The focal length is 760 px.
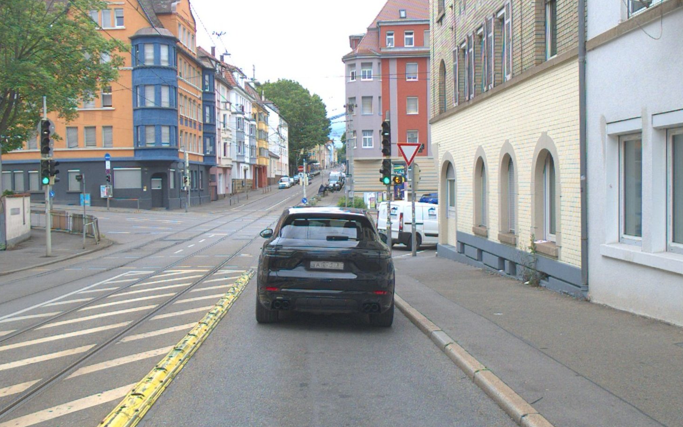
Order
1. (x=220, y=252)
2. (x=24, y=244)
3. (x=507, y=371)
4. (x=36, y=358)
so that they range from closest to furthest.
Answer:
(x=507, y=371)
(x=36, y=358)
(x=220, y=252)
(x=24, y=244)

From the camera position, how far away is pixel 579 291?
41.4 feet

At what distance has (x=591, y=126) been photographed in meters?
12.1

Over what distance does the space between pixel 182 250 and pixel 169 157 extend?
1533 inches

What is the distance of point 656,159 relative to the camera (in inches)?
392

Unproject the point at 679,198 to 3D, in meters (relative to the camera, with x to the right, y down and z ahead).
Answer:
(4.35, -0.18, 9.81)

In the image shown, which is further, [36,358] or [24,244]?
[24,244]

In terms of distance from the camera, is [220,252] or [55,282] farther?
[220,252]

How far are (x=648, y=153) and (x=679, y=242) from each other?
1.19 metres

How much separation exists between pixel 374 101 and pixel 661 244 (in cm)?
6899

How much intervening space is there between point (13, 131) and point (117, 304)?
31.3 meters

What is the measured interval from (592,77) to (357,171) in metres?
67.0

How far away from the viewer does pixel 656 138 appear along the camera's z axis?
9.93 meters

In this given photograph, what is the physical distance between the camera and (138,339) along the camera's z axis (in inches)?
366

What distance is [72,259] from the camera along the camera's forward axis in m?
25.1

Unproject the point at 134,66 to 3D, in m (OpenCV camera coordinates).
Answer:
(-18.09, -12.20, 65.69)

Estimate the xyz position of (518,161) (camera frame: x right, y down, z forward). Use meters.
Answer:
(3.78, -1.05, 16.26)

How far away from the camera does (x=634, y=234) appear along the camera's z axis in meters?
11.1

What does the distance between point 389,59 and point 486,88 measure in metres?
59.8

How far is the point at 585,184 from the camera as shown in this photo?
39.6 ft

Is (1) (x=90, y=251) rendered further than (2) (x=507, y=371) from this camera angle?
Yes

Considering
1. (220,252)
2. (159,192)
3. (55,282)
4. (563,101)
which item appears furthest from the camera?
(159,192)

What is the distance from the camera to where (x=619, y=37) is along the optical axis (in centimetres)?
1089
